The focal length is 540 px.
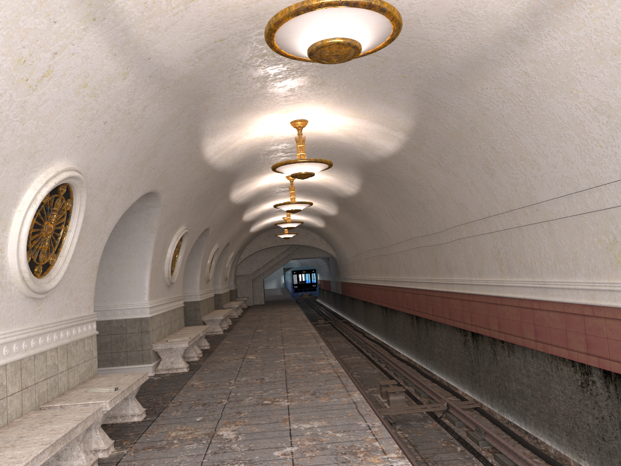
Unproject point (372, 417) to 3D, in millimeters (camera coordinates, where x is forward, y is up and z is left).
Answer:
(5552, -1900, -635)

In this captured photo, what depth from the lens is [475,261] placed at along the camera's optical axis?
9085mm

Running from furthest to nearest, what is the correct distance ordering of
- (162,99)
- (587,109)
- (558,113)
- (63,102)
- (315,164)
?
(315,164) > (162,99) > (558,113) > (587,109) > (63,102)

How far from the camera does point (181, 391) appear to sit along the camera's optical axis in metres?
7.56

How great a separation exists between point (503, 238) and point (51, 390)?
6079mm

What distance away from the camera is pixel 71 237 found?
5304mm

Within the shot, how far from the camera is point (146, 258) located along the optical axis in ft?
29.8

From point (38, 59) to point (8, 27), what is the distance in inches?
17.3

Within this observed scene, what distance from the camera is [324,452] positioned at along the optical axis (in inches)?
179

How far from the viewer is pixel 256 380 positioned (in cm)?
797

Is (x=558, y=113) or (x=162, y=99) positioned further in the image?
(x=162, y=99)

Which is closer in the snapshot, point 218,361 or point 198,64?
point 198,64

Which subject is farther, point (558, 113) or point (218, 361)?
point (218, 361)

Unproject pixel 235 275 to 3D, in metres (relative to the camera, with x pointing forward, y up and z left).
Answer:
(28.00, -2.19, 3.90)

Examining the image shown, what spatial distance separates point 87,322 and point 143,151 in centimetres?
207

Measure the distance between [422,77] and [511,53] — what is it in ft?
4.73

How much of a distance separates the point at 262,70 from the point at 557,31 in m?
3.27

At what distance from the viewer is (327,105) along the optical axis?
8041 millimetres

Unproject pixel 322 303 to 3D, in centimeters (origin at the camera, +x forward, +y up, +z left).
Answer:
(4269, -556, -99)

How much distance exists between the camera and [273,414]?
5.92 metres

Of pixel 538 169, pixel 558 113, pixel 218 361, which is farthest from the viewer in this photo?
pixel 218 361

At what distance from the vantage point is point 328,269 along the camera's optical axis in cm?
3456

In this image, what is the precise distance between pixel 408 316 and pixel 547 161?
9.27 meters
